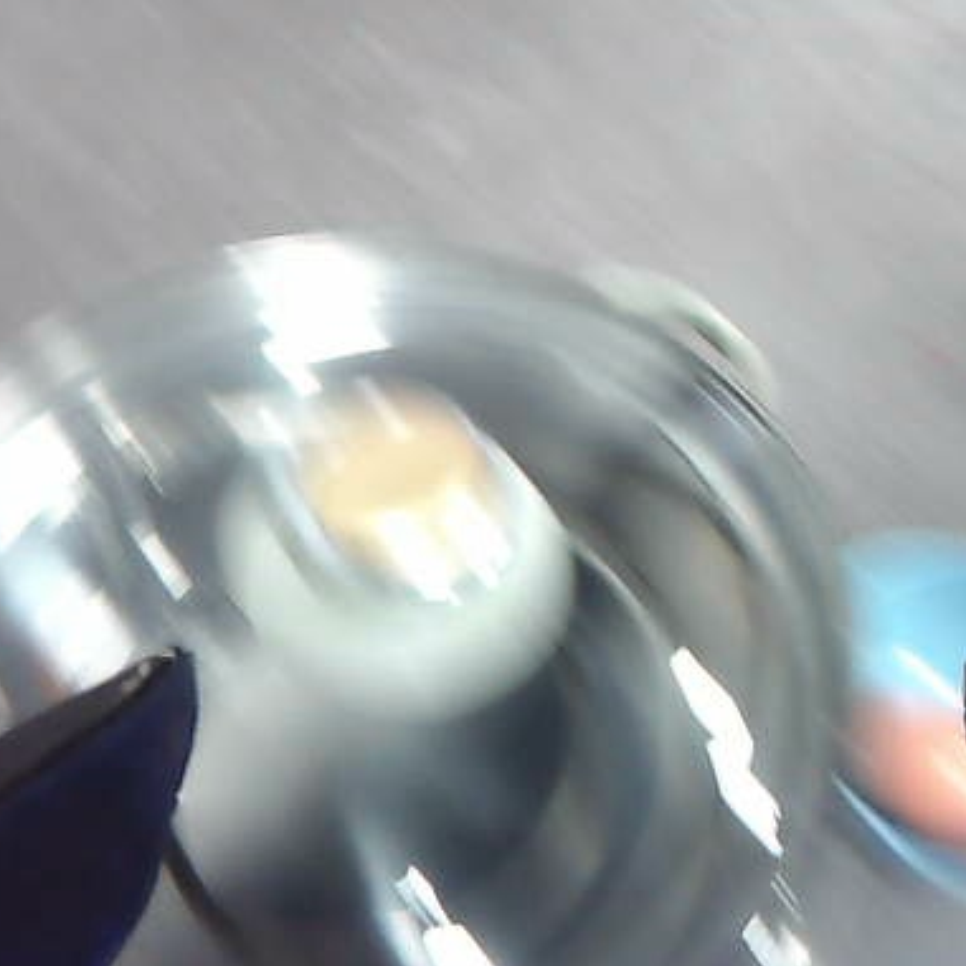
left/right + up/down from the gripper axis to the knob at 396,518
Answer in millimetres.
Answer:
38 millimetres left, 24 millimetres down.
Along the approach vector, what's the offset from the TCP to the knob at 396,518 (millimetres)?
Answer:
98 millimetres.
